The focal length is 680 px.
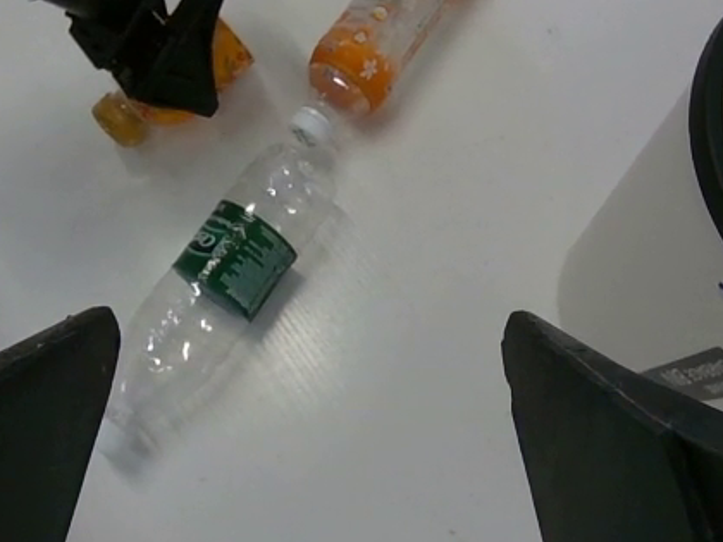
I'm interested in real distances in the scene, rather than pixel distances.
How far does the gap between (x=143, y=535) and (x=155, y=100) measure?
27.9 centimetres

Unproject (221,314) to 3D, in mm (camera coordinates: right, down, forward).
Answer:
(-98, 30, 471)

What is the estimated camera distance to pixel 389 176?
1.656ft

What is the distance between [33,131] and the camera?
1.678 ft

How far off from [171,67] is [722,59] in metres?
0.306

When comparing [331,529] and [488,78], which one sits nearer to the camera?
[331,529]

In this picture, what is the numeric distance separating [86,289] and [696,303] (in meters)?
0.386

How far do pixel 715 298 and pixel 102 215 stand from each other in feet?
1.321

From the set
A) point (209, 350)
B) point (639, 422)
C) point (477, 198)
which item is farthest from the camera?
point (477, 198)

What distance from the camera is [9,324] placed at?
46.8 cm

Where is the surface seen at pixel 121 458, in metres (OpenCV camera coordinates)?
(-0.158, 0.123, 0.443)

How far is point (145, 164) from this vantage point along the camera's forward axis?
505mm

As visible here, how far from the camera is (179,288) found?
17.38 inches

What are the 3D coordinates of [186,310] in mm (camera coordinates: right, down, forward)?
(-120, 27, 460)

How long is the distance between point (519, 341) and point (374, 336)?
1.091 feet

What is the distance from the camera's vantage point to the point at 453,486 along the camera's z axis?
17.41 inches

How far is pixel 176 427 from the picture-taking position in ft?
1.474

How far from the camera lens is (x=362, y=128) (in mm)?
516

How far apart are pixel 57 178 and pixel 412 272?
0.908 ft

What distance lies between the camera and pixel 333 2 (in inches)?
21.66

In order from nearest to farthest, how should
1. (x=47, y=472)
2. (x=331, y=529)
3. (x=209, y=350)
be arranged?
(x=47, y=472), (x=331, y=529), (x=209, y=350)

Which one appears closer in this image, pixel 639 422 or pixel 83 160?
pixel 639 422
